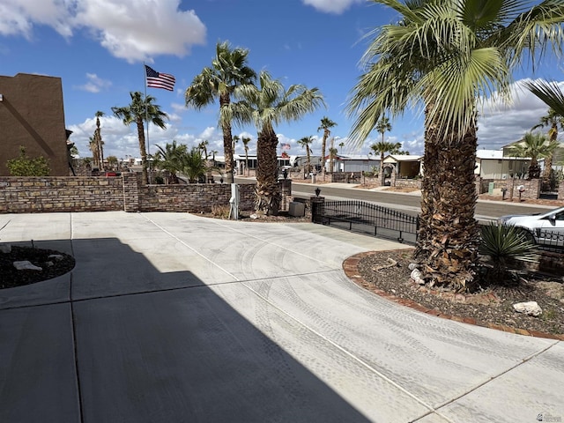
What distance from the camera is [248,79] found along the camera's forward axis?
566 inches

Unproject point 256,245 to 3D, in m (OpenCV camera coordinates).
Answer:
(-0.66, 0.86, 8.63)

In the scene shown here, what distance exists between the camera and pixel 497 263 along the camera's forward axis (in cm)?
591

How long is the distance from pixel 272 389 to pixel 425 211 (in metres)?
4.08

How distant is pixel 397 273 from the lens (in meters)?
6.66

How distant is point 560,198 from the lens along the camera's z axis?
75.9 ft

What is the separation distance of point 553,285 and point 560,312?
1177 millimetres

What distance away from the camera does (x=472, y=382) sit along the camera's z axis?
326 cm

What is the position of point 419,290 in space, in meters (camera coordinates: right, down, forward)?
(2.31, 1.33, 5.72)

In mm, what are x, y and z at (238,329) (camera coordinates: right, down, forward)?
(-531, 1433, 4141)

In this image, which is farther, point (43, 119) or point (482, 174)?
point (482, 174)

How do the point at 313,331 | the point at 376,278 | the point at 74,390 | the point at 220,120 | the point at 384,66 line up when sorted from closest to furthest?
the point at 74,390
the point at 313,331
the point at 384,66
the point at 376,278
the point at 220,120

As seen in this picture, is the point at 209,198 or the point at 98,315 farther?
the point at 209,198

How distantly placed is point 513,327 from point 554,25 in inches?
160

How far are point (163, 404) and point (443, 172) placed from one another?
479 cm

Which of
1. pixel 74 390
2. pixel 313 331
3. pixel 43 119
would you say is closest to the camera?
pixel 74 390

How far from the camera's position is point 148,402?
2812 mm

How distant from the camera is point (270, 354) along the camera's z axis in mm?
3602

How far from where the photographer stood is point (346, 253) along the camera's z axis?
324 inches

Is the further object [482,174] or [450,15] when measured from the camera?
[482,174]

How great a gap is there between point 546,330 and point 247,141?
77221 mm

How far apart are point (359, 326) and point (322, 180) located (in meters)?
42.3

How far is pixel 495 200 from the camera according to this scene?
2538 cm
